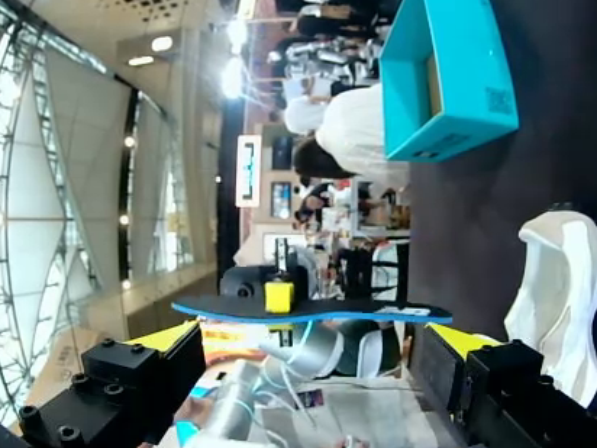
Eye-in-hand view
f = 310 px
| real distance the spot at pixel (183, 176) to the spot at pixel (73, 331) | 4.2 metres. |
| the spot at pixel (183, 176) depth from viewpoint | 6.7 metres. |
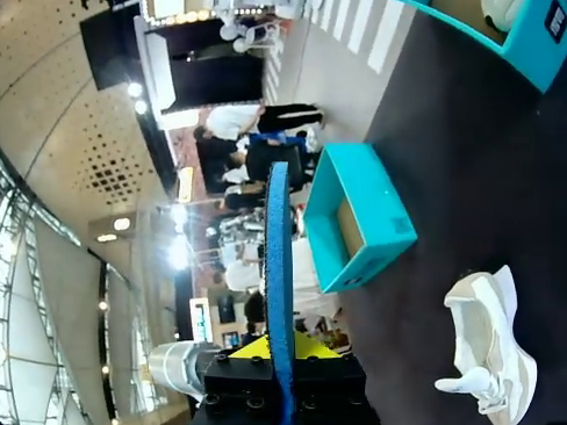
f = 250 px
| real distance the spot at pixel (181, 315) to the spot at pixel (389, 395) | 6.8 metres. |
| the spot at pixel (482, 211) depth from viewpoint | 0.3 metres. |
